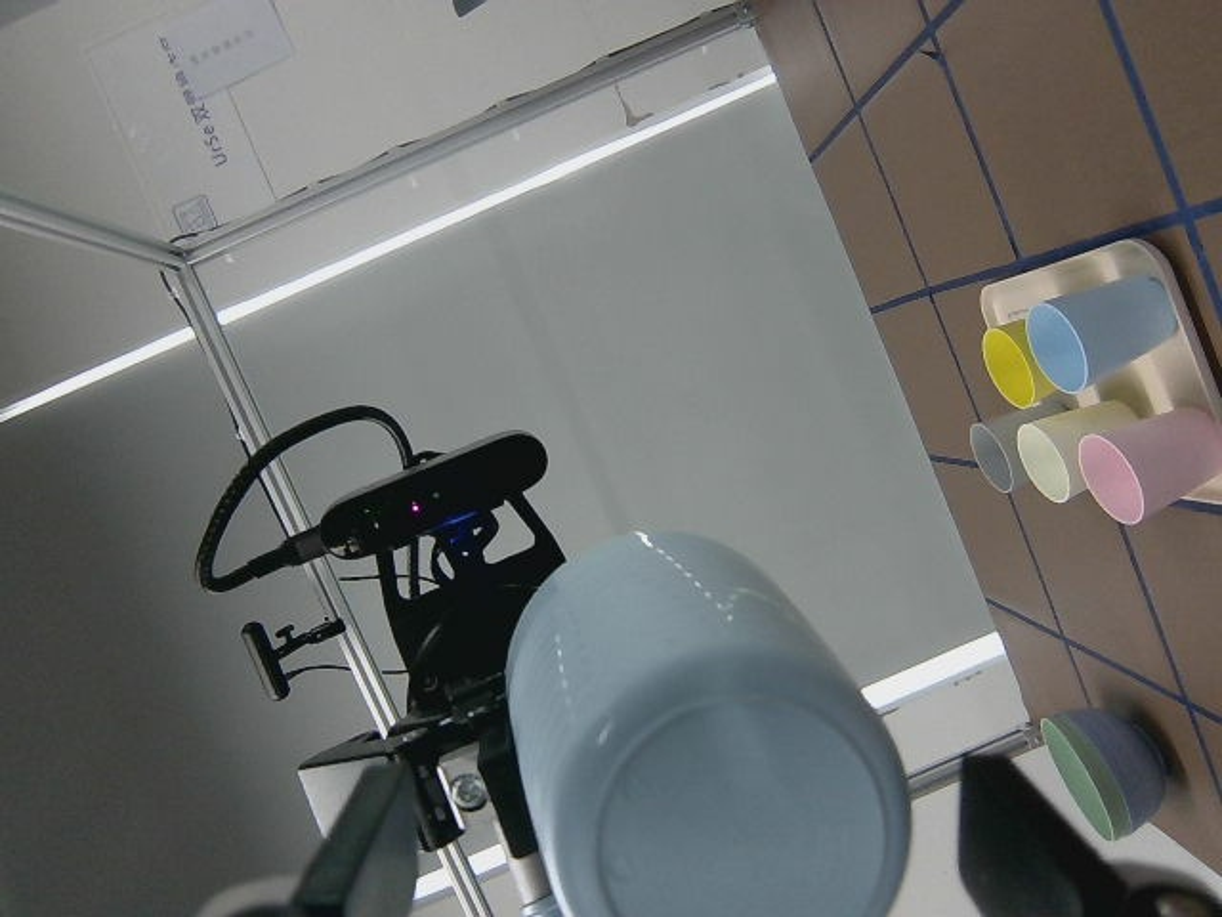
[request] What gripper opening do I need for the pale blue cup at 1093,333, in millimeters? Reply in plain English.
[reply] A grasp on the pale blue cup at 1093,333 requires a jaw opening of about 63 millimeters.
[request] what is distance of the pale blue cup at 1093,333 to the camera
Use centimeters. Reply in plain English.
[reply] The camera sees the pale blue cup at 1093,333 at a depth of 65.7 centimeters.
